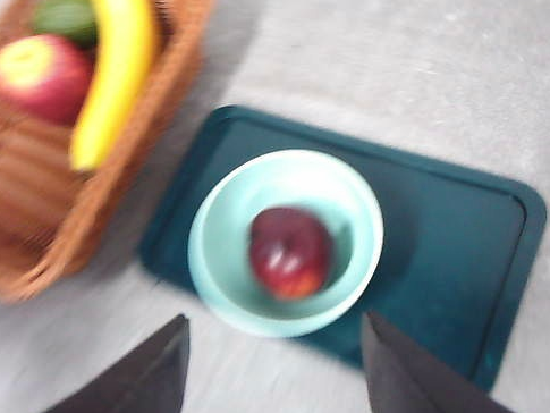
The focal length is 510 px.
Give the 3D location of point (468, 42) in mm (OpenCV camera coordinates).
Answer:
(155, -131, 411)

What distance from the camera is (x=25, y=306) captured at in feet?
1.339

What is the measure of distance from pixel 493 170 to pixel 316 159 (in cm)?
13.1

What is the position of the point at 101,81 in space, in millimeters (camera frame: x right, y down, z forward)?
(-136, -99, 403)

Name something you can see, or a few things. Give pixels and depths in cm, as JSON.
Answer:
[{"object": "dark tray", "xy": [459, 238], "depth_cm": 35.0}, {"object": "dark maroon plum", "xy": [289, 251], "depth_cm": 31.9}, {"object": "green fruit", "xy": [67, 16], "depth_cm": 42.8}, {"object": "wicker basket", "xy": [27, 179], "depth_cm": 44.6}]

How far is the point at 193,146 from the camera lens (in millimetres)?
425

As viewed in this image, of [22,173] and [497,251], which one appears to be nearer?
[497,251]

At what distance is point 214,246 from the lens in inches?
13.40

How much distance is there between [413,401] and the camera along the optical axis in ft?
0.285

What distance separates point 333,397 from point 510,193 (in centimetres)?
18.1

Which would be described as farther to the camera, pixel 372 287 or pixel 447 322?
pixel 372 287

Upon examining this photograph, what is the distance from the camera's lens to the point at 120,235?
1.360 ft

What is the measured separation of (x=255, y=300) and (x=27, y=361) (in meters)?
0.190

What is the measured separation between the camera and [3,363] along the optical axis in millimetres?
394

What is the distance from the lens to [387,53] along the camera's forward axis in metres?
0.424

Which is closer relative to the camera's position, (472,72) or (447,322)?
(447,322)

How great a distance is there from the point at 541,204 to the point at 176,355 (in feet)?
1.008

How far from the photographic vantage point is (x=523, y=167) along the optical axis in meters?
0.362
